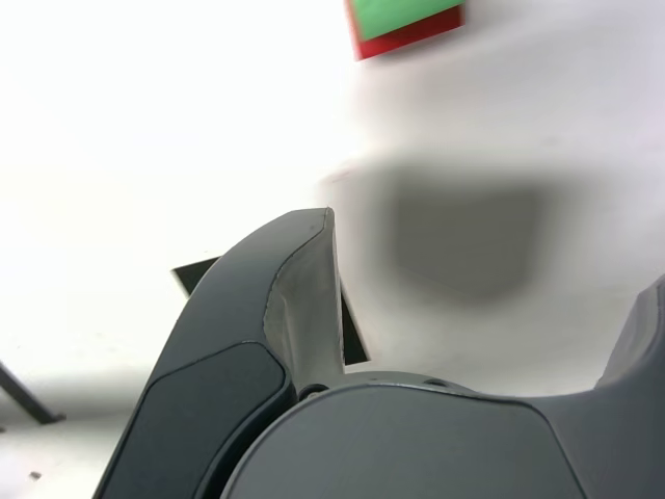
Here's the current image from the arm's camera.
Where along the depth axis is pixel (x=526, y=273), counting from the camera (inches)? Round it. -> 9 in
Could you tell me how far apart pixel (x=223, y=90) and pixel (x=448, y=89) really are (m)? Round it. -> 0.11 m
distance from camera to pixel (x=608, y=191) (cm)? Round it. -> 21 cm
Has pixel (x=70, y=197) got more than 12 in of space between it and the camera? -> no
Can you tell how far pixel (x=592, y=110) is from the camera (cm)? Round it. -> 19 cm
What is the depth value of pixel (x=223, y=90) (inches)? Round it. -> 8 in
